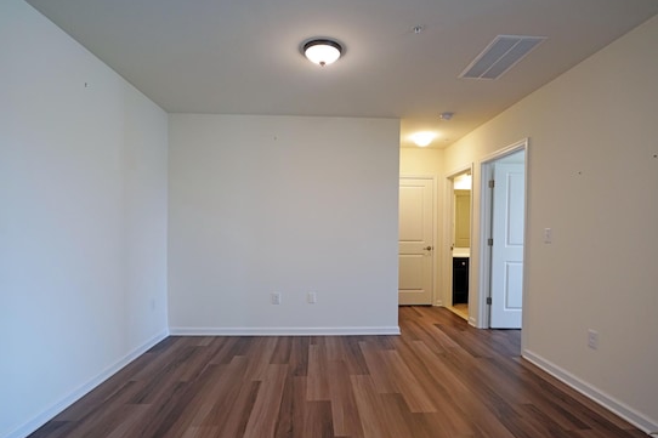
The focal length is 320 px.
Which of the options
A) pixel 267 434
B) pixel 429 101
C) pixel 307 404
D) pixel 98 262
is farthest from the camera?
pixel 429 101

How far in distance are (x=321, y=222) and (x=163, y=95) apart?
2.08 metres

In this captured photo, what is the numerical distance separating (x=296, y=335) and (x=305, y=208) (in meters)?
1.51

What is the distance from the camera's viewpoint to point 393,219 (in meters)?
3.84

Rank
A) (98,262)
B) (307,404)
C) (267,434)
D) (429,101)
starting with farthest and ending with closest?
(429,101), (98,262), (307,404), (267,434)

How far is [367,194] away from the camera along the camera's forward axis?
385 cm

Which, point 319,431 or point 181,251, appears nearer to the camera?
point 319,431

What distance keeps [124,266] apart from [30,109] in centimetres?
143

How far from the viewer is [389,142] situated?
3887mm

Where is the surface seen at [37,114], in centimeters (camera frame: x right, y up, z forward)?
(-179, 63, 207)

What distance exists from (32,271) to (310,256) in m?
2.42

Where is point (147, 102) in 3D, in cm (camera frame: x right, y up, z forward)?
(-185, 118, 343)

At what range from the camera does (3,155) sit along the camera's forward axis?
1.83 meters

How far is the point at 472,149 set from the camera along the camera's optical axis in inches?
167

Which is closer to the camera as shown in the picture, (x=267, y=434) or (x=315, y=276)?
(x=267, y=434)

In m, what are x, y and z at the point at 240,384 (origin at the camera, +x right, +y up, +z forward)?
(-0.70, -1.33, 2.53)

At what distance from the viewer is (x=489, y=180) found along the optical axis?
13.1 feet

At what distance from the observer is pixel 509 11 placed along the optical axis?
197cm

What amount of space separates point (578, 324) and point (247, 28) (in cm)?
326

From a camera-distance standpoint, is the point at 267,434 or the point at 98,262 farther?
the point at 98,262

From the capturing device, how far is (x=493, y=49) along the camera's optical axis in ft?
7.71

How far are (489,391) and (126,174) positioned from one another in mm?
3602

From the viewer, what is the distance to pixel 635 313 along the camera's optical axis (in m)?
2.00
